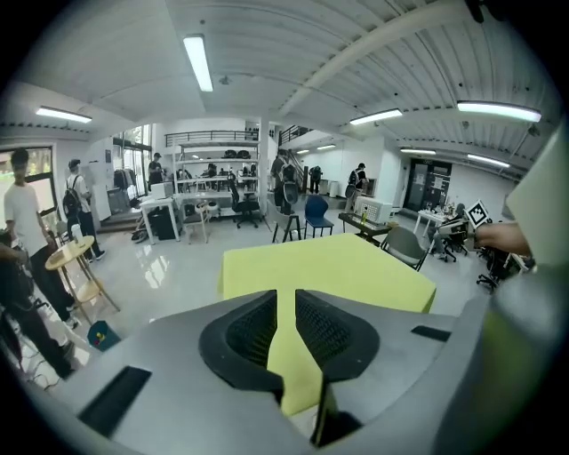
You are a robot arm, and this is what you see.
[request] Where in the image do you see the tablecloth, and how far from the camera (in m)? Not visible? Then just say "can't see it".
[reply] (x=329, y=267), 0.62 meters
[request] If you measured straight from the spot at pixel (x=247, y=233) to the spot at pixel (x=172, y=211) with a ruler, what would you get, in m? Just the number.
[reply] 1.63
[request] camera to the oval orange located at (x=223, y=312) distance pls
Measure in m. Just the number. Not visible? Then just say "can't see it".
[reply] can't see it
